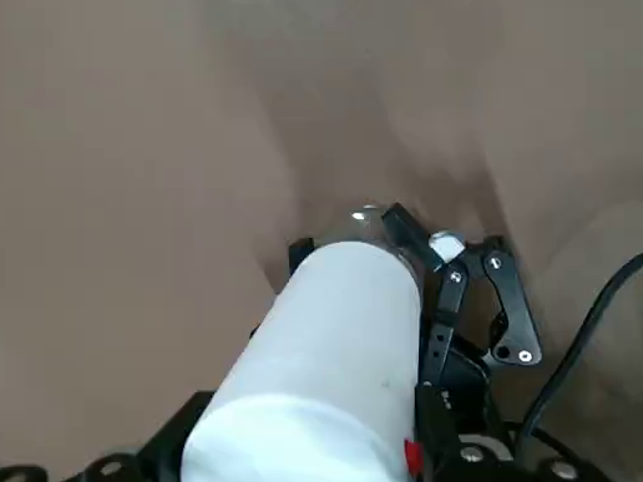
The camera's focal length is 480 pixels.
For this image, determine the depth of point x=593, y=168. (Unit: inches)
It's about 9.5 in away.
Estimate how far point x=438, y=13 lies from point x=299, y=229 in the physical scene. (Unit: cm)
Estimated: 13.7 cm.
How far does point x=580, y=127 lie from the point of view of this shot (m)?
The depth is 0.237 m.
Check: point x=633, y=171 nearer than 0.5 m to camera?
Yes.
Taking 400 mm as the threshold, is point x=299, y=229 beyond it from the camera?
No.
